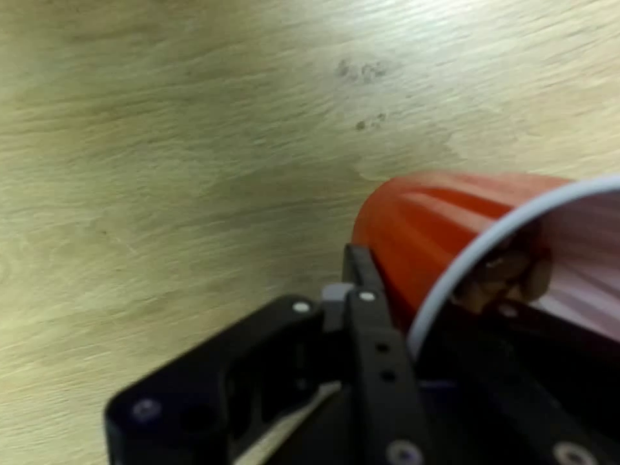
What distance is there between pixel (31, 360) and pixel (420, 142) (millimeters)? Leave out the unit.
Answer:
305
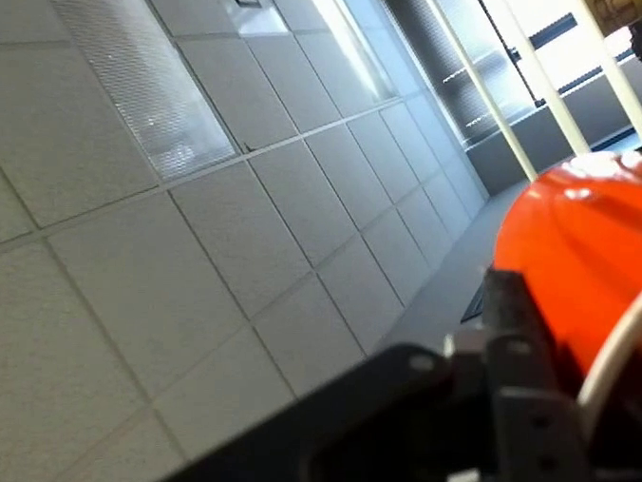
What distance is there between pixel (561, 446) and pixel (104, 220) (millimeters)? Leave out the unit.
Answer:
2798
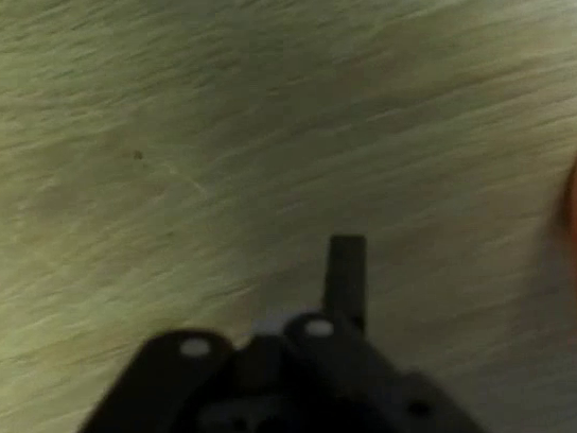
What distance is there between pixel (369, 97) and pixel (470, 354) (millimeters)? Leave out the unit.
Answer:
89
